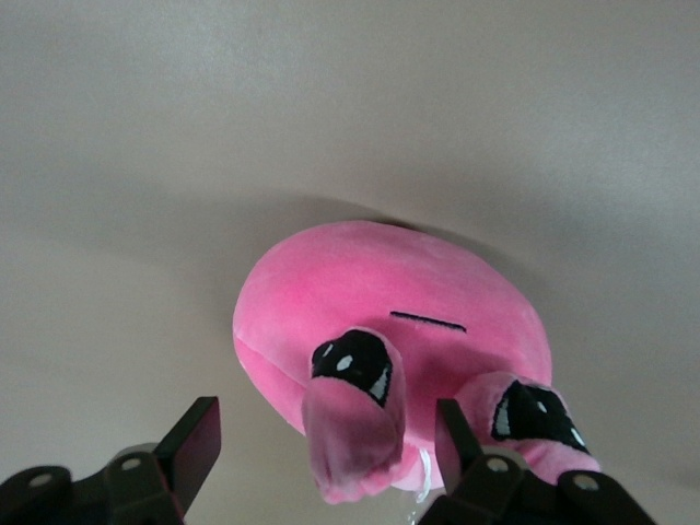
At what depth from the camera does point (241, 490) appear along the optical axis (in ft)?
1.297

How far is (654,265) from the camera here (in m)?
0.303

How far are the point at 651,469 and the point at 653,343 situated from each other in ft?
0.414

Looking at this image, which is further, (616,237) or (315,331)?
(616,237)

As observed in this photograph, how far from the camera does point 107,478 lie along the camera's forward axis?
0.105m

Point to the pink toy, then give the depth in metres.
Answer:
[383,284], 0.190 metres

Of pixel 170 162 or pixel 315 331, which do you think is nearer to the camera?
pixel 315 331

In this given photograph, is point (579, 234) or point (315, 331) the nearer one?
point (315, 331)

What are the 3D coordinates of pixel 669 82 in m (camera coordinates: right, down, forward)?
(0.197, -0.115, 0.262)

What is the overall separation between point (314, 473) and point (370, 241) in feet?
0.370

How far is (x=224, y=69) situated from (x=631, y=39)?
253 mm

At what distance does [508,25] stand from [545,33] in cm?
2.3

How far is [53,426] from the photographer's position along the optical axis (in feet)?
1.248

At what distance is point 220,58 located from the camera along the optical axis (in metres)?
0.270

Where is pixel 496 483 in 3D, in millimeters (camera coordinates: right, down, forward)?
(34, 52, 101)

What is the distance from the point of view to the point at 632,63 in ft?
0.852

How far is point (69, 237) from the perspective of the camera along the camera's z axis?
317 mm

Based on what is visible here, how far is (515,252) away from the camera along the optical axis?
0.304m
